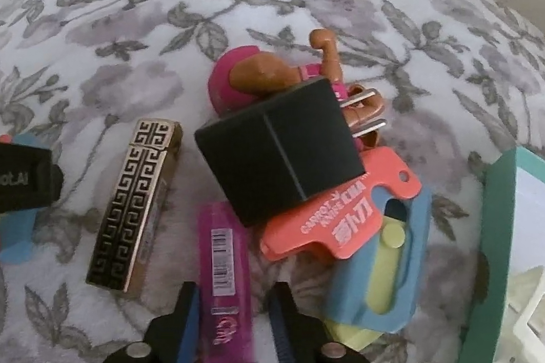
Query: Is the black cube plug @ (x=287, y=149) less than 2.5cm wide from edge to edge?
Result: No
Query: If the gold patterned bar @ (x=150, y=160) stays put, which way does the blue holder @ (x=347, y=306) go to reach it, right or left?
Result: Left
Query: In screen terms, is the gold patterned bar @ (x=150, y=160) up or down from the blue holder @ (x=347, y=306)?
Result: Up
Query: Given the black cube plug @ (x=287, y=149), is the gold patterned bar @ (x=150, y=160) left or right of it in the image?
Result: Left
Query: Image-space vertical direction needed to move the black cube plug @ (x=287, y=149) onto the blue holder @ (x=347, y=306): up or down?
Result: Down
